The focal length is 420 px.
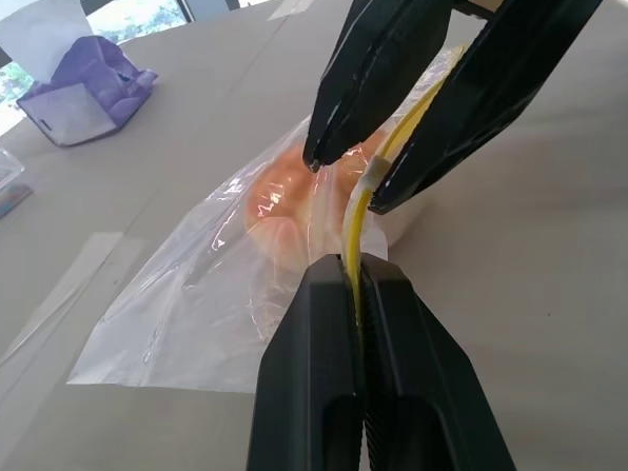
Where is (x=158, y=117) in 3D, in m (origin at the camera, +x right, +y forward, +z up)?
(-0.161, 0.427, 0.122)

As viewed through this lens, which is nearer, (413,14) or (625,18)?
(413,14)

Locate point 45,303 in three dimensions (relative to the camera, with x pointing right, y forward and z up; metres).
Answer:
(-0.171, 0.261, -0.044)

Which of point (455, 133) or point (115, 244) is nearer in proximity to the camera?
point (455, 133)

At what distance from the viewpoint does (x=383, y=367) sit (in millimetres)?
63

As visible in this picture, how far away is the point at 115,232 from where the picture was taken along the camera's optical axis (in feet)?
0.968

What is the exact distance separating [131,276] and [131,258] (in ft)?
0.061

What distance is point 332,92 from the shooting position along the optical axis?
0.093 m

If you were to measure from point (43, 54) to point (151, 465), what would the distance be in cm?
42.2

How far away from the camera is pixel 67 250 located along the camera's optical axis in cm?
29.9

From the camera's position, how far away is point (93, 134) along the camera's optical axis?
17.21 inches

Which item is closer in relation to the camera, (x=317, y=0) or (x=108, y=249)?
(x=108, y=249)

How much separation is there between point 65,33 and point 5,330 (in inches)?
13.13

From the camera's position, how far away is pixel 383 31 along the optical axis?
0.090m

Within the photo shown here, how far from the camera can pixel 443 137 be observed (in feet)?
0.270

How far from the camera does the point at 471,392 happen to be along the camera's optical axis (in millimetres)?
61

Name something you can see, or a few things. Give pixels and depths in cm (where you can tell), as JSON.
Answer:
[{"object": "clear plastic bag", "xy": [202, 316]}, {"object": "orange snack", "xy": [280, 196], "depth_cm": 18.3}]
